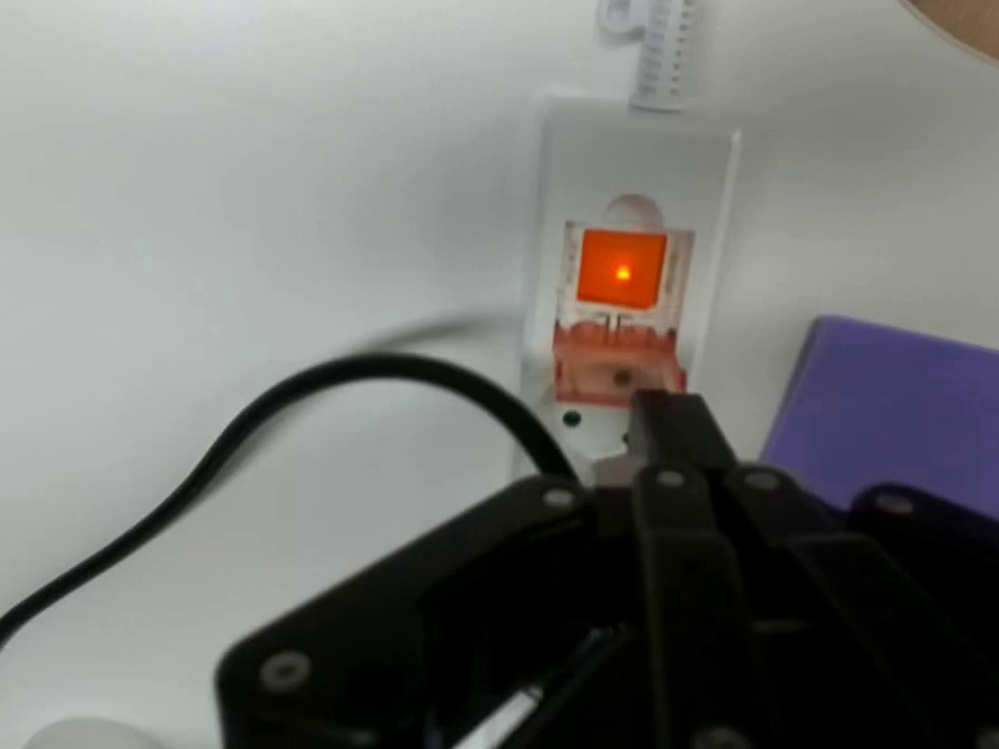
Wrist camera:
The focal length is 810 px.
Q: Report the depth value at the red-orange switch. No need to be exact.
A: 206 millimeters
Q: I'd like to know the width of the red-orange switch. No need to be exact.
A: 21 millimeters
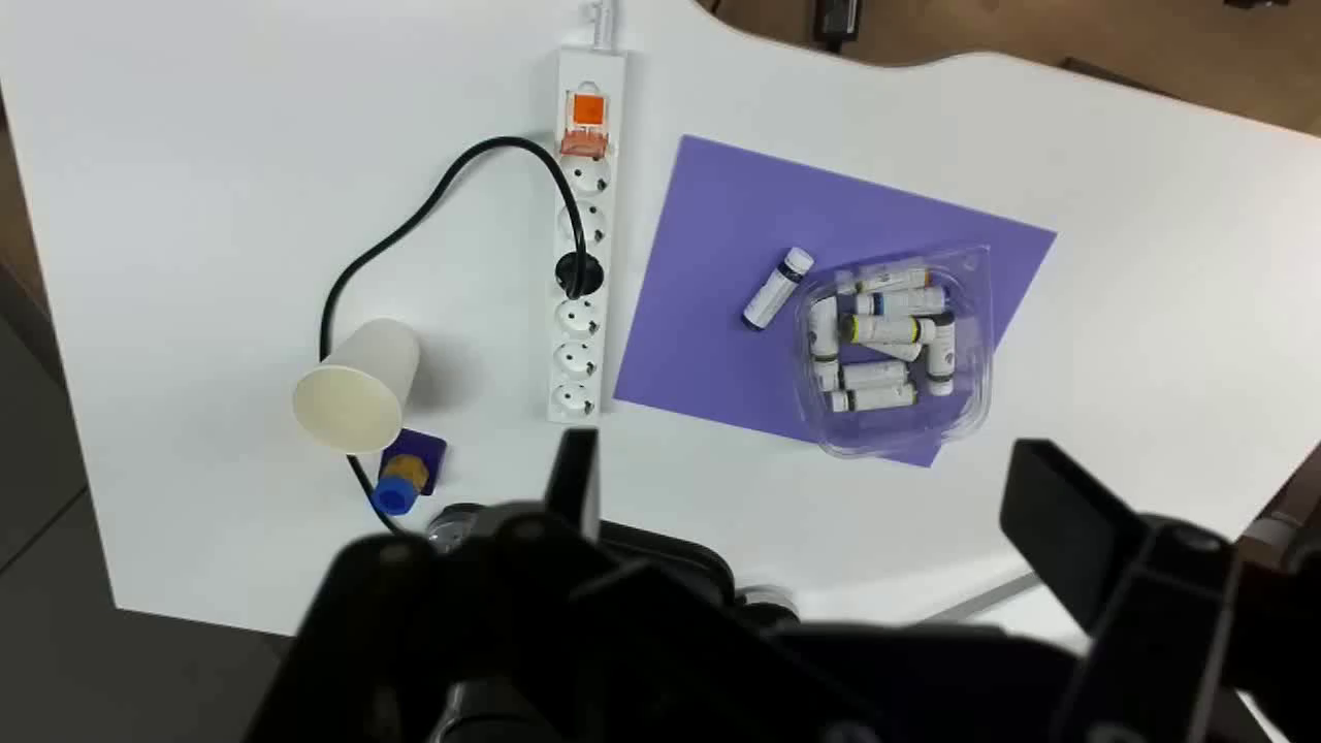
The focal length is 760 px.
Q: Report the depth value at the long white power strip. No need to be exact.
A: 557 millimeters
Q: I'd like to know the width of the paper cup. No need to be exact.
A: 78 millimeters
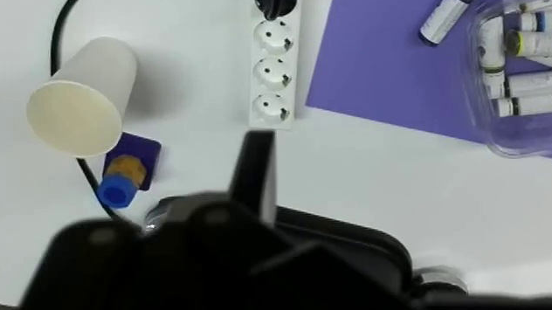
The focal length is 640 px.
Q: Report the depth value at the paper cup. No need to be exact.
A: 568 millimeters
